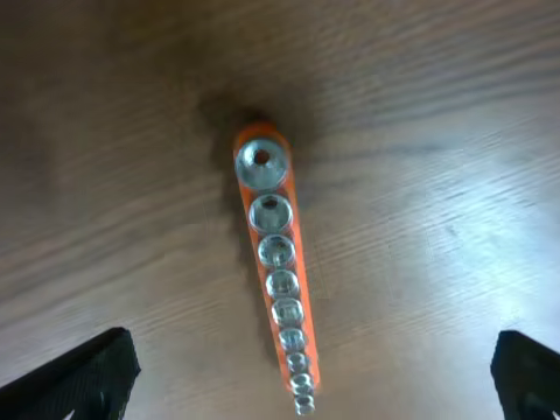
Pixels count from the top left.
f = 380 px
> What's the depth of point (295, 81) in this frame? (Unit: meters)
Around 0.128 m
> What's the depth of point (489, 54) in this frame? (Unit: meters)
Around 0.125 m
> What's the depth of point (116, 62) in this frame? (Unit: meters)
Around 0.125 m
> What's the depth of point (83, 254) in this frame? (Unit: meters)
Around 0.154 m
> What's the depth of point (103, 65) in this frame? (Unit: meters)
Around 0.125 m
